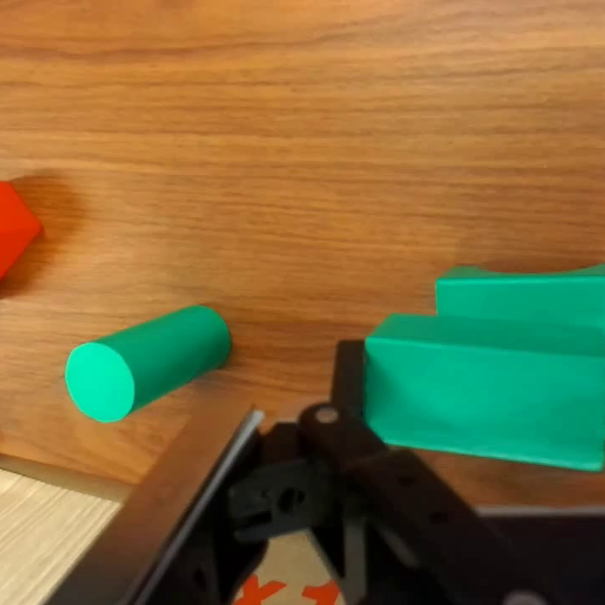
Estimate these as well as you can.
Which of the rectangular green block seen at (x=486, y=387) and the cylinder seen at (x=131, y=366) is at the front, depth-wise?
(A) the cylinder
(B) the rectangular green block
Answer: (B) the rectangular green block
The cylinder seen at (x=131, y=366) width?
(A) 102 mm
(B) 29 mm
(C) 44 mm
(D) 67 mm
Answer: (B) 29 mm
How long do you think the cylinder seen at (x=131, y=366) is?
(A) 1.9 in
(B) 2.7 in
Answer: (B) 2.7 in
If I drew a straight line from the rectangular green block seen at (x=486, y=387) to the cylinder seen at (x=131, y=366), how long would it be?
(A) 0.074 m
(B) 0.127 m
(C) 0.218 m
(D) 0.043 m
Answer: (B) 0.127 m
